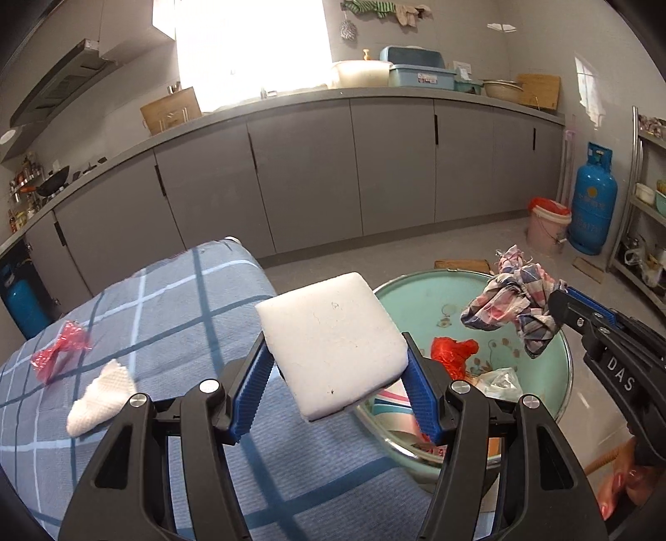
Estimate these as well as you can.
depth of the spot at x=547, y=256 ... 41 in
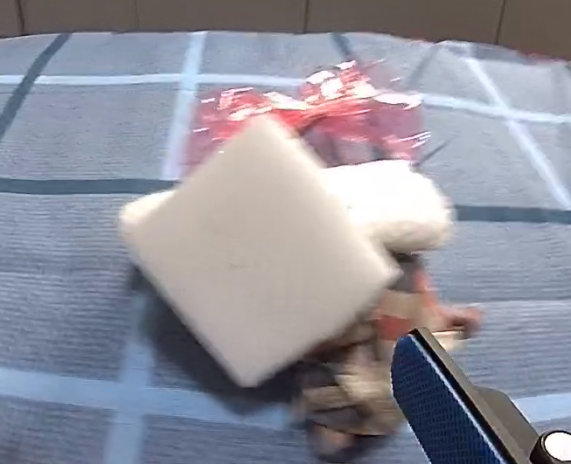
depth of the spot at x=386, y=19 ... 43 in
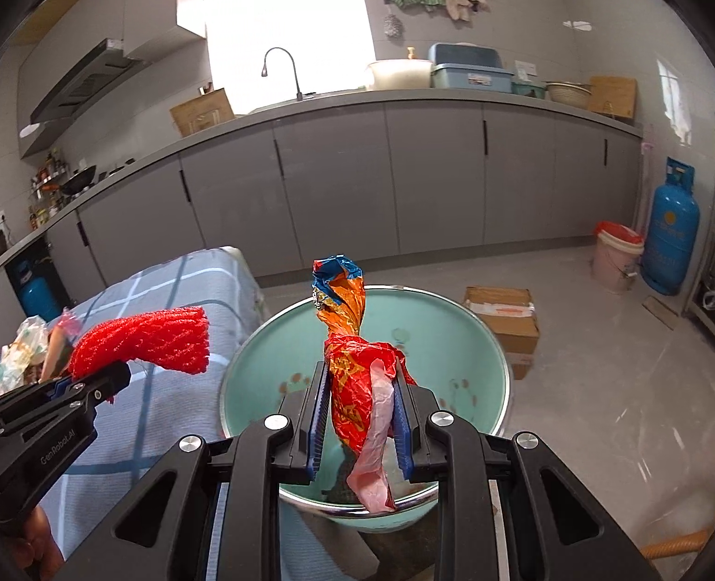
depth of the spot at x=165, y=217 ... 42 in
